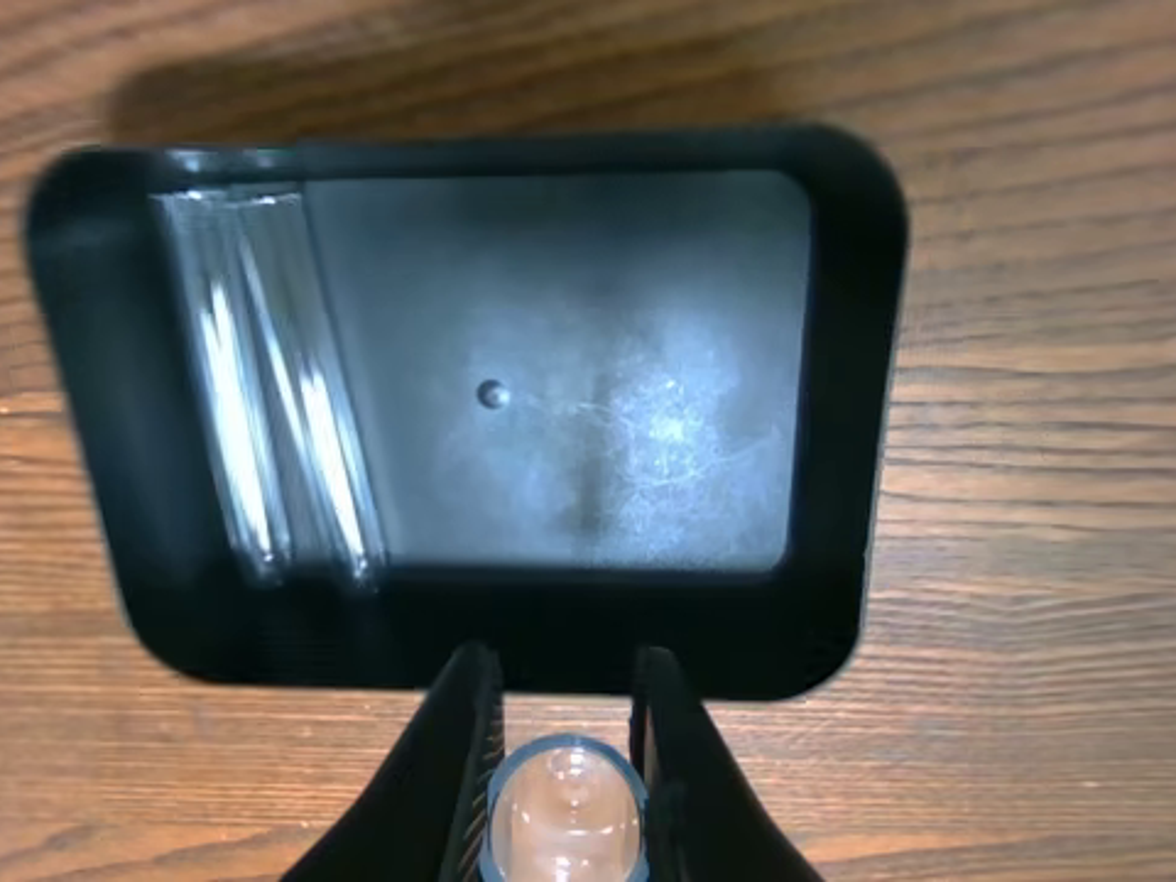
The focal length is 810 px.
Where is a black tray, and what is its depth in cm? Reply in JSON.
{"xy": [714, 576], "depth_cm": 22.6}
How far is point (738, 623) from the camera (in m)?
0.218
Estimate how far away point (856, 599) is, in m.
0.185
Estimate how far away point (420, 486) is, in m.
0.225
